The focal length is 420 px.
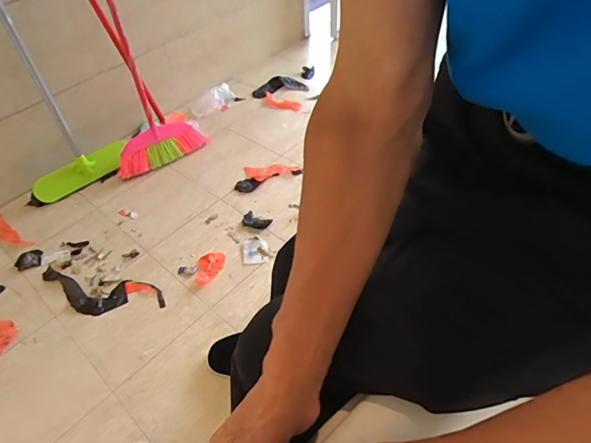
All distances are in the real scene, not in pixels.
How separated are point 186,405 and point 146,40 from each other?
120.5 cm

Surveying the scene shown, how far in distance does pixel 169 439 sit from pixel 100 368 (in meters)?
0.240

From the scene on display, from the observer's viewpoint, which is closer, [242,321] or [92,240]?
[242,321]

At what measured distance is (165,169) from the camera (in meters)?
1.472

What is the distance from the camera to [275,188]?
1.381 m

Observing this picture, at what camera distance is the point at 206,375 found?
3.043 feet

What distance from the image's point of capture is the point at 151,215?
1296 mm

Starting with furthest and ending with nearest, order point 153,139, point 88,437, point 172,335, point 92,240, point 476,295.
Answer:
point 153,139, point 92,240, point 172,335, point 88,437, point 476,295

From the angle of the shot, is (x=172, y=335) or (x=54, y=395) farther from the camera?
(x=172, y=335)

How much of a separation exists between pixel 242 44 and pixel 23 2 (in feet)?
3.345

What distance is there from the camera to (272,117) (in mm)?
1680

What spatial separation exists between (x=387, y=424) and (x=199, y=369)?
688 mm

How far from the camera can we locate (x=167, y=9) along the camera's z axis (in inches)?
58.98

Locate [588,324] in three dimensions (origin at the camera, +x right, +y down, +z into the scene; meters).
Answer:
(0.204, 0.073, 0.314)

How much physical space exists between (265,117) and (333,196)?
1442 mm

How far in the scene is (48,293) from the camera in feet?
3.474

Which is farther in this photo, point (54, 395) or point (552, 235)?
point (54, 395)

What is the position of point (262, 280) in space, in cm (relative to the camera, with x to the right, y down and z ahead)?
(-8.9, 15.8, 111.7)

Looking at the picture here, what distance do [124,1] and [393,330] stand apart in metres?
1.362

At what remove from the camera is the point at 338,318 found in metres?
0.327

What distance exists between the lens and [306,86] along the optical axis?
1.839 meters

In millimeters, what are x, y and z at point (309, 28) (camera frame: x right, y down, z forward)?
(68, -973, 2121)

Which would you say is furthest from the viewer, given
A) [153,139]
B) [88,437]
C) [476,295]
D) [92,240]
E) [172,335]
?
[153,139]
